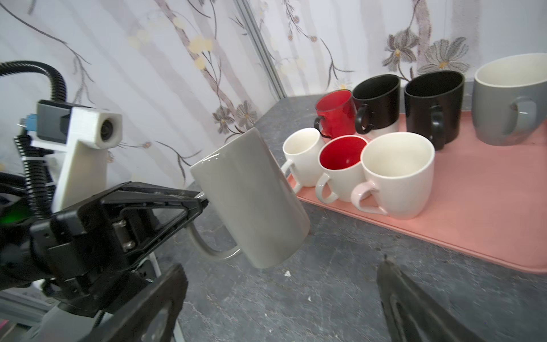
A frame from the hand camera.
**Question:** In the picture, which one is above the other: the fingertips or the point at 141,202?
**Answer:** the point at 141,202

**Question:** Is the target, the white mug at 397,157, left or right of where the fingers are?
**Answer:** right

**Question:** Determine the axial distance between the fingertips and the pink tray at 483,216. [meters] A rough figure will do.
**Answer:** 0.13

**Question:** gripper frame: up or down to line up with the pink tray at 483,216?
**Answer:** down

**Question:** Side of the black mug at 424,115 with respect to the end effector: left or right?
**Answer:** right

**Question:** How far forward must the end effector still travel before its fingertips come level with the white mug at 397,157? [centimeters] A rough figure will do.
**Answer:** 19

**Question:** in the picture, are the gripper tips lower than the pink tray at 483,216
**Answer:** yep

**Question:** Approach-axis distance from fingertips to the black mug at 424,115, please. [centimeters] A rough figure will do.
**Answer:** 26

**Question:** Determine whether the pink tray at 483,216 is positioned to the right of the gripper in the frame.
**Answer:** yep

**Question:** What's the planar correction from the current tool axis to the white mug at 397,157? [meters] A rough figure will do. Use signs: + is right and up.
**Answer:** 0.17, -0.03

